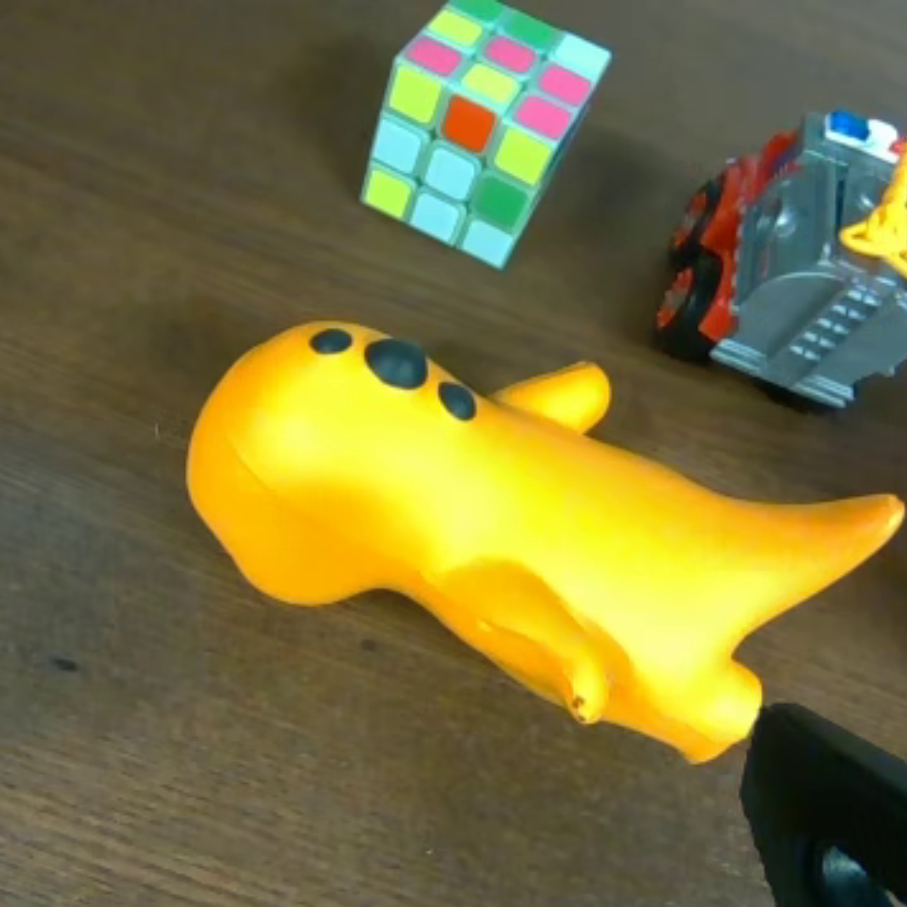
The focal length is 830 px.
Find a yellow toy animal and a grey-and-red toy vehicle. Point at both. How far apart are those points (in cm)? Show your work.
Yellow toy animal: at (487, 531), depth ~ 17.0 cm
Grey-and-red toy vehicle: at (808, 256), depth ~ 22.3 cm
Offset across the image ~ 11.9 cm
Depth offset = 22.3 - 17.0 = 5.3 cm
Total distance = sqrt(offset across the image**2 + depth offset**2) = sqrt(11.9**2 + 5.3**2) = 13.0 cm
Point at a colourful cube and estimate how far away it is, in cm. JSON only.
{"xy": [485, 126], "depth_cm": 25.0}
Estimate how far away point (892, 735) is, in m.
0.231
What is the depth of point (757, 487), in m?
0.267
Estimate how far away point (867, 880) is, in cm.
8.1
